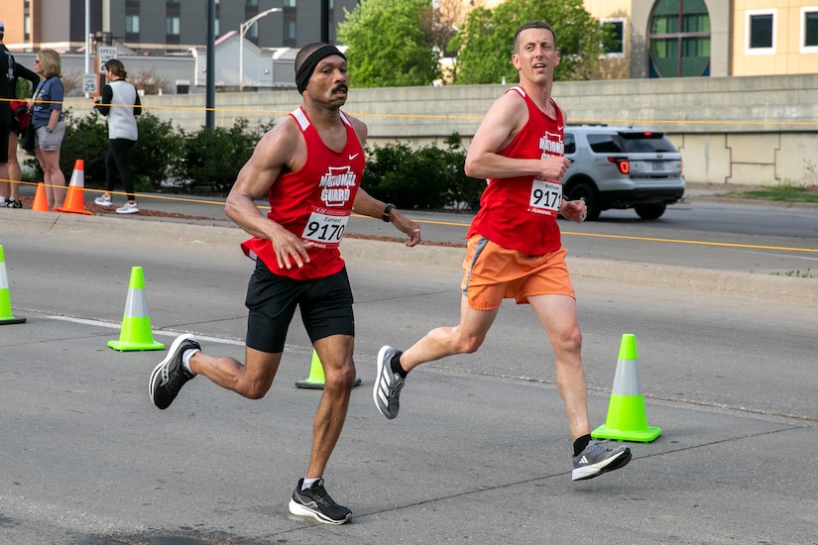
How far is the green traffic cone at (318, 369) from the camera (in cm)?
738.3
